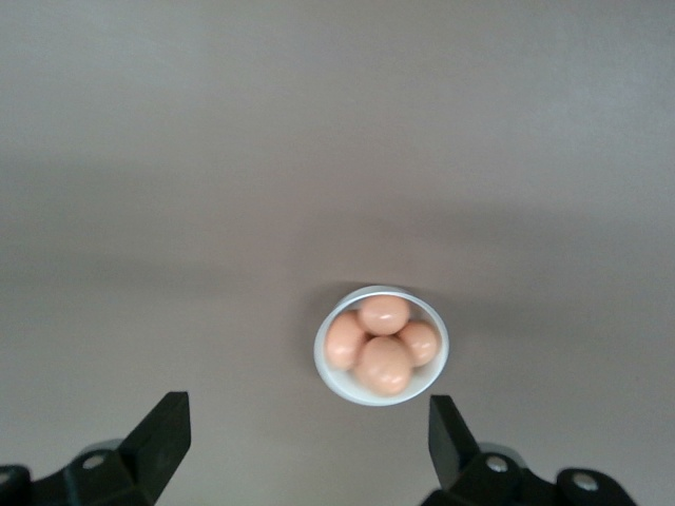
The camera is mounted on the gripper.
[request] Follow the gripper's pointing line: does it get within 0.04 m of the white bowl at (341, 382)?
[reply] no
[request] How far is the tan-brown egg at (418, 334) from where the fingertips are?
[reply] 0.225 m
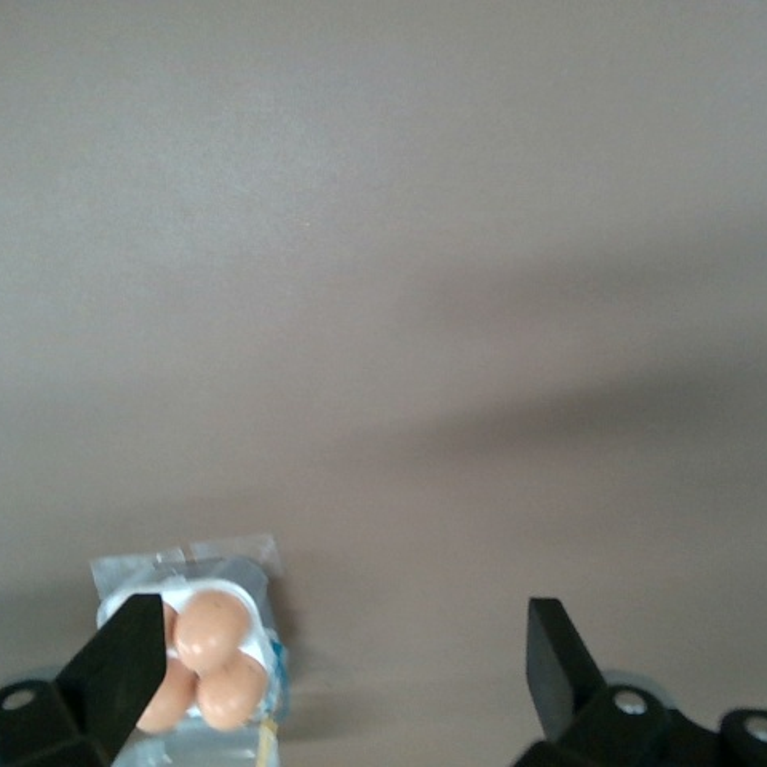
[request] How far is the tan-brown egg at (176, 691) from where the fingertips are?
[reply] 0.274 m
